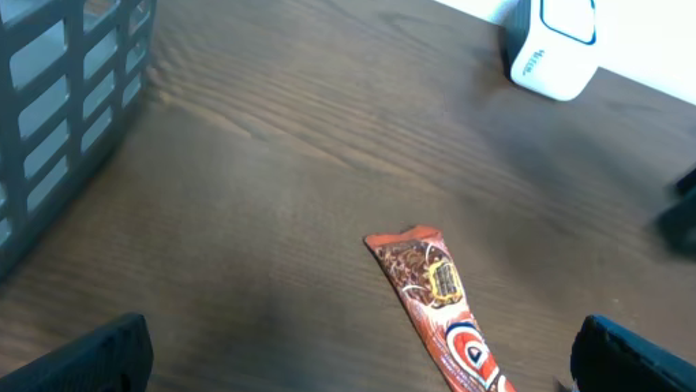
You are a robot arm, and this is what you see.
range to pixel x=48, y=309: 0.204 meters.
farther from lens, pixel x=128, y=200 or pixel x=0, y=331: Pixel x=128, y=200.
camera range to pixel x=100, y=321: 0.208 meters.
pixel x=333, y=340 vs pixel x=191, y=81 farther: Pixel x=191, y=81.
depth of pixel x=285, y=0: 0.439 meters.
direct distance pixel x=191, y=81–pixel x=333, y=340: 0.211 meters.
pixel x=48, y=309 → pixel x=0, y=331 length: 0.018 meters.
